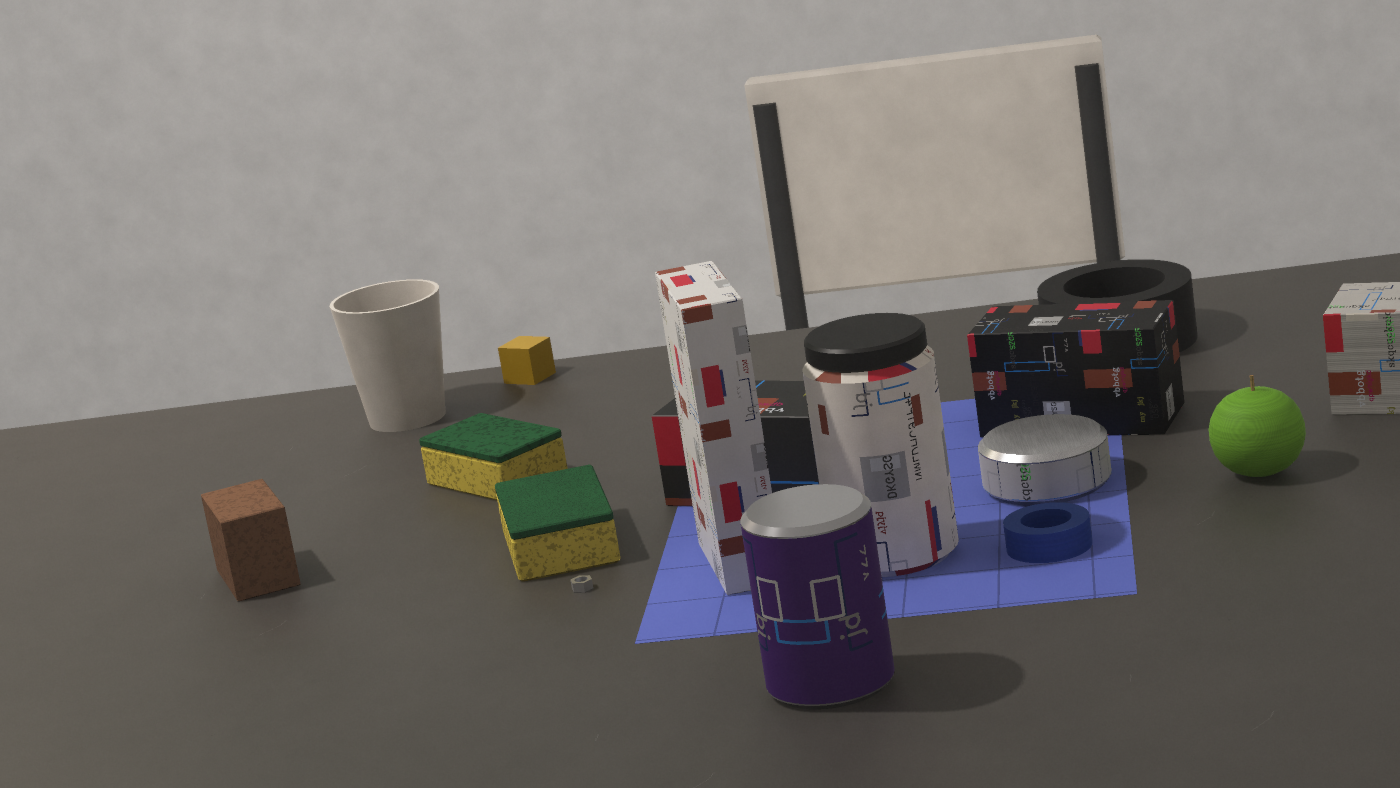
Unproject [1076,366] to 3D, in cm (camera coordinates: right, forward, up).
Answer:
(25.7, 196.9, 1.9)

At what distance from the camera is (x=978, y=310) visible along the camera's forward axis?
7.561ft

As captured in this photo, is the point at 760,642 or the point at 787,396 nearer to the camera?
the point at 760,642

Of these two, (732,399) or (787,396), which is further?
(787,396)

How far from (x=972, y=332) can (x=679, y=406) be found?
25.0cm

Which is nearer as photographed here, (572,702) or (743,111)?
(572,702)

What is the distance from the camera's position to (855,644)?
160.8cm

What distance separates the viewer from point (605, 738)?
162.8cm

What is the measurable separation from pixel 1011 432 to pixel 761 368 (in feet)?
1.229

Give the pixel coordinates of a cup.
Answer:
(394, 351)

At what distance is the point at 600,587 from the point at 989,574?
0.254 meters

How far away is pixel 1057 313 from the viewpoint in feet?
6.576

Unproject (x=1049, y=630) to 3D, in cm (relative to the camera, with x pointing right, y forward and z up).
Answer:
(20.3, 167.7, -13.7)

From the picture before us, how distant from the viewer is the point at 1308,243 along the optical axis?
4542mm

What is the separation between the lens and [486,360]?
4774 millimetres

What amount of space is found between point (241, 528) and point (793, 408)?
37.5cm

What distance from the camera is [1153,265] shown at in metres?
2.181

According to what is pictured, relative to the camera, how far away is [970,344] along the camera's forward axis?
1992 mm
